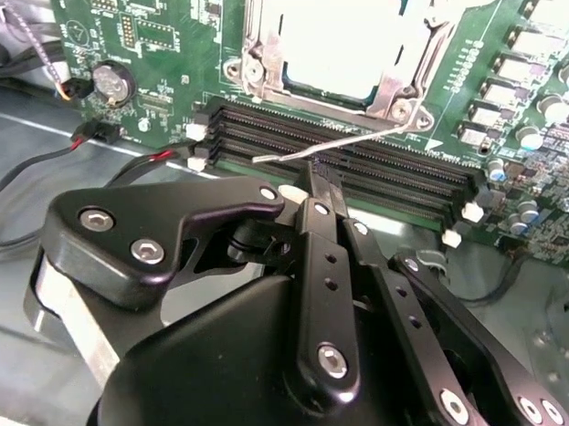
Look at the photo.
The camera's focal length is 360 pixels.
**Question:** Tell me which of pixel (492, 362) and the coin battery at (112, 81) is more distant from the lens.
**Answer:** the coin battery at (112, 81)

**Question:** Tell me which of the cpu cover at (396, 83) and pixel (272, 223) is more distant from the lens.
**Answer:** the cpu cover at (396, 83)

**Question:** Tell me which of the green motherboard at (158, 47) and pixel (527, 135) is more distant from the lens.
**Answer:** the green motherboard at (158, 47)

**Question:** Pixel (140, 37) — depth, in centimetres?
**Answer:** 17.5cm

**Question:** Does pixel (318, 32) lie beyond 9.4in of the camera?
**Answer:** no

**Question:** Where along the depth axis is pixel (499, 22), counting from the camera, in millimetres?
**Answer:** 134mm

